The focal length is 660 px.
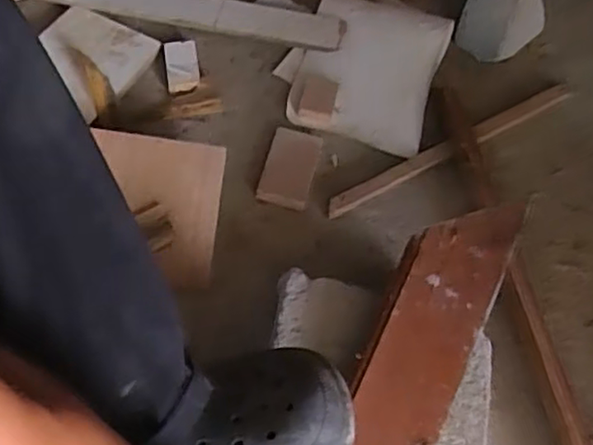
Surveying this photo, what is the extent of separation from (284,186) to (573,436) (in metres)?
0.378

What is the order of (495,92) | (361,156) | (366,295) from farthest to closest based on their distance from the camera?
(495,92) → (361,156) → (366,295)

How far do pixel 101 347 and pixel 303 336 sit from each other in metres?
0.236

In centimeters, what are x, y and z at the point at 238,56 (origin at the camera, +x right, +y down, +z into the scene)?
(-7.5, -21.4, 84.5)

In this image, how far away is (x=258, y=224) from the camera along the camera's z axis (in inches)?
29.24

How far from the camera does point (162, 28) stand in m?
0.834

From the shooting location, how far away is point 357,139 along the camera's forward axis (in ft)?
2.679

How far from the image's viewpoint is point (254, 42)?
0.848m

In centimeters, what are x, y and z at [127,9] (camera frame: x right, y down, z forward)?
(-21.7, -27.4, 83.1)

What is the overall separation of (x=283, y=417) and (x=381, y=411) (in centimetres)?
10.7

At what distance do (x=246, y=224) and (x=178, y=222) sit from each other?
8.0 cm

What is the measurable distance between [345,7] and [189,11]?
0.204m

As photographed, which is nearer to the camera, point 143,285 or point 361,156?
point 143,285

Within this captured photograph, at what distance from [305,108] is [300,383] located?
411 millimetres

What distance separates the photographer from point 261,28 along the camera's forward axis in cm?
84.8

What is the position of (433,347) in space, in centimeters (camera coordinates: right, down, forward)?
(11.6, 10.6, 57.8)

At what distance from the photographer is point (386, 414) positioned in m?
0.564

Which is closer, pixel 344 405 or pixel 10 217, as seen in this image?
pixel 10 217

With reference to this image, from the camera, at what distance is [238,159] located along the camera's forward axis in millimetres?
771

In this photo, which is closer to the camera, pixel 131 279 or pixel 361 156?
pixel 131 279

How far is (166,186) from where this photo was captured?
2.280 ft

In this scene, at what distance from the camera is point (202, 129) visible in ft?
2.593

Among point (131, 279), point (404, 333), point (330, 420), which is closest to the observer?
point (131, 279)
